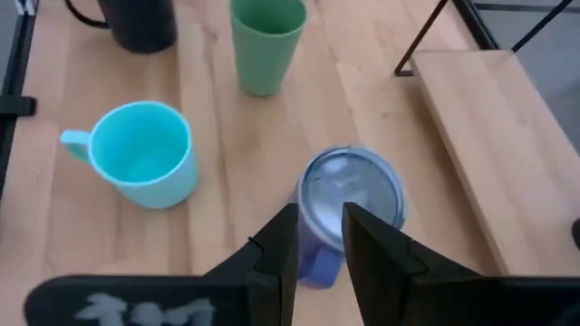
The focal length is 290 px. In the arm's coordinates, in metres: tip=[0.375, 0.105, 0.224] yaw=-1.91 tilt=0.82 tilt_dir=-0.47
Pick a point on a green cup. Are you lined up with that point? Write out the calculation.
Green cup: at (265, 41)
Where the gripper would land if lowered straight down: (271, 272)
Error right in the picture ≈ -0.022 m
Error up in the picture ≈ 0.216 m
Picture right, in the arm's axes = (cos(yaw), sin(yaw)) = (cos(-1.91), sin(-1.91)) = (-0.333, -0.943)
Picture up, in the arm's axes = (-sin(yaw), cos(yaw)) = (0.943, -0.333)
Move = error right · picture right + error up · picture up = -0.022 · (-0.333, -0.943) + 0.216 · (0.943, -0.333) = (0.211, -0.051) m
Goal = tip + move = (0.375, 0.105) + (0.211, -0.051) = (0.586, 0.054) m
Length of the move = √(0.211² + (-0.051)²) = 0.217 m
Lined up (within 0.02 m)? 0.217 ≥ 0.02, so no
